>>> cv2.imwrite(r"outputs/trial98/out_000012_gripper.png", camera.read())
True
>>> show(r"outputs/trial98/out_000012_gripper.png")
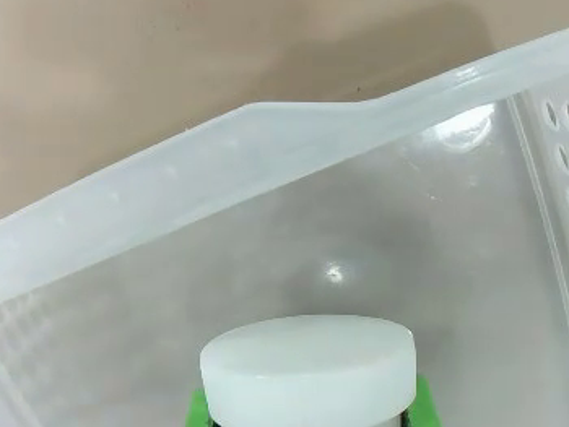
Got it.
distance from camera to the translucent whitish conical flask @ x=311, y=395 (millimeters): 118
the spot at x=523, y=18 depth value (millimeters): 144
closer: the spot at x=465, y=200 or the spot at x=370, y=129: spot at x=370, y=129
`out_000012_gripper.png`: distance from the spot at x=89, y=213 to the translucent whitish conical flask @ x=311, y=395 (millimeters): 60
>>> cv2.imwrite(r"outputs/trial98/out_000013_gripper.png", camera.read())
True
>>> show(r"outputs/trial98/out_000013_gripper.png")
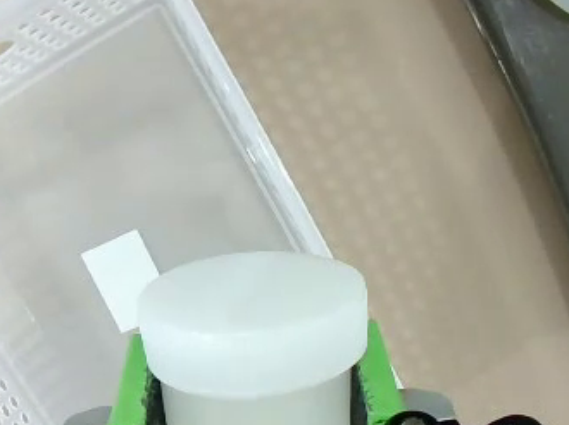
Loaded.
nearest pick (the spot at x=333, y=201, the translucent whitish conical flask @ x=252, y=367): translucent whitish conical flask @ x=252, y=367
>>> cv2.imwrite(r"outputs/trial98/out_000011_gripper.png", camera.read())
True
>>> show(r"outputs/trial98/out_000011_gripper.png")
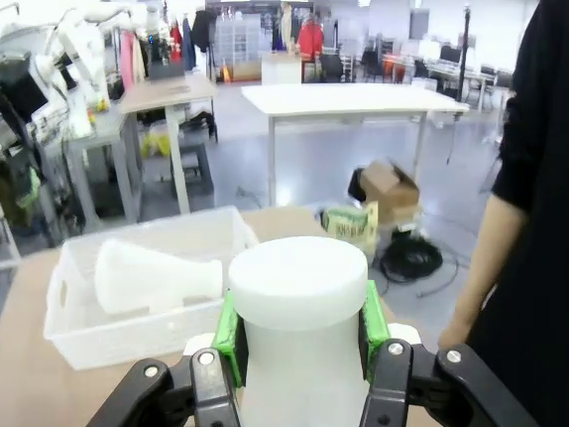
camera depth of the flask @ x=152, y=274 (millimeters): 455
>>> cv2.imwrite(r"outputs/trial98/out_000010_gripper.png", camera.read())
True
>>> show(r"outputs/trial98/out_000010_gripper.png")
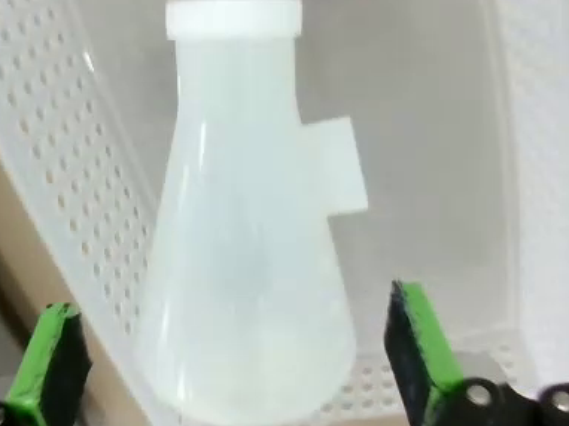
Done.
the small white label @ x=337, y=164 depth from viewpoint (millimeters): 265
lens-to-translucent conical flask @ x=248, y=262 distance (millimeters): 215
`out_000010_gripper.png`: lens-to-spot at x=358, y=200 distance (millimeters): 274
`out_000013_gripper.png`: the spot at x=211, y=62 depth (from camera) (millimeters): 244
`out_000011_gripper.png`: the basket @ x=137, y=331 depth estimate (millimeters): 368
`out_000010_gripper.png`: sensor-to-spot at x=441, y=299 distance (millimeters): 305
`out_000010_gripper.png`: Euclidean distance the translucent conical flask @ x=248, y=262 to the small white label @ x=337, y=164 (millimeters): 78
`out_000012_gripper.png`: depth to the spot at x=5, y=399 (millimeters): 180
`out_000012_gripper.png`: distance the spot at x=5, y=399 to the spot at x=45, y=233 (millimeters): 124
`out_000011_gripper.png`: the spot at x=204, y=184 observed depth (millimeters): 2950
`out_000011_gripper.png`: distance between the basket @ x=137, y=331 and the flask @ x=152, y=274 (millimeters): 102
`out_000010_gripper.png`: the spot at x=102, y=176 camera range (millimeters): 253
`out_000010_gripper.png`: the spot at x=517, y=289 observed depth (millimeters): 294
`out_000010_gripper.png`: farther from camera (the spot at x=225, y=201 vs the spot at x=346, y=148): spot at x=346, y=148
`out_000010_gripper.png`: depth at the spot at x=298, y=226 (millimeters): 221
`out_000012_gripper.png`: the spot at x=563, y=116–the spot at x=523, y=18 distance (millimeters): 32
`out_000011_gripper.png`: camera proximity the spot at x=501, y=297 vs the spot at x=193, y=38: spot at x=501, y=297
